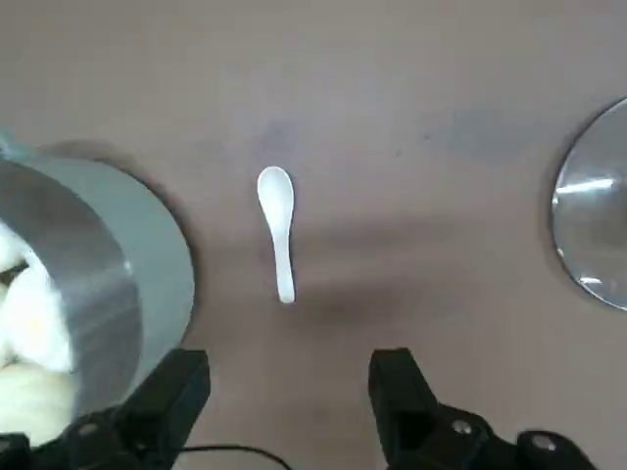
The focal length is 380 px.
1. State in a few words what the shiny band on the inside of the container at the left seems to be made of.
Shiny metal, likely steel
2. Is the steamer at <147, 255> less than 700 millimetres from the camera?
Yep.
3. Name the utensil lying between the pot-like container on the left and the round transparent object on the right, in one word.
Spoon
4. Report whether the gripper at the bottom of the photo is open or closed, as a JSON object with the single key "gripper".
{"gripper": "open"}
